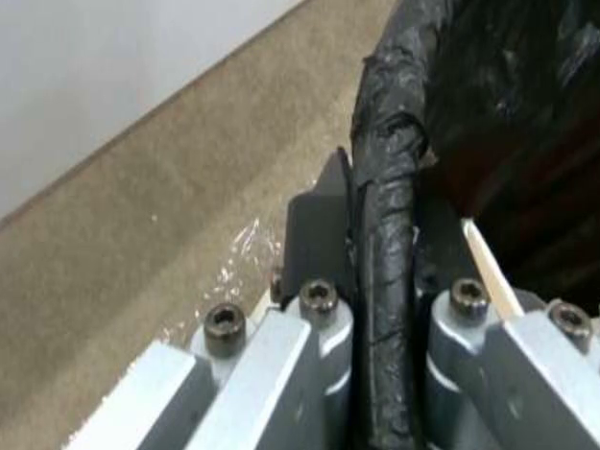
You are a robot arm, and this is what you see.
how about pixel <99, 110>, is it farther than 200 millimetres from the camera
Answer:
yes
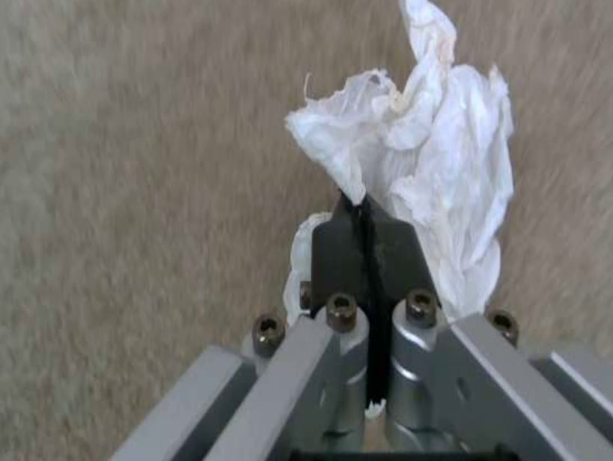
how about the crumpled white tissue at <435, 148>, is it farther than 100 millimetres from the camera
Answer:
yes
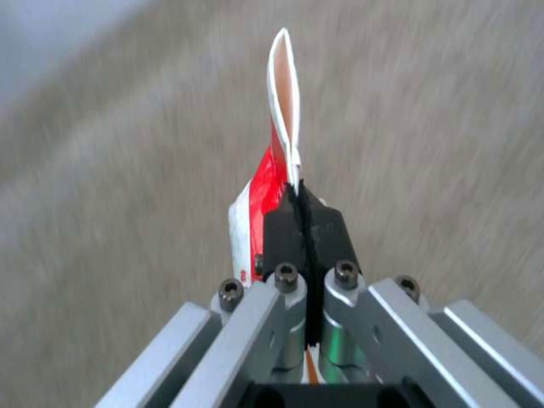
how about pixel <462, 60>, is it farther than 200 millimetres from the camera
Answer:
yes
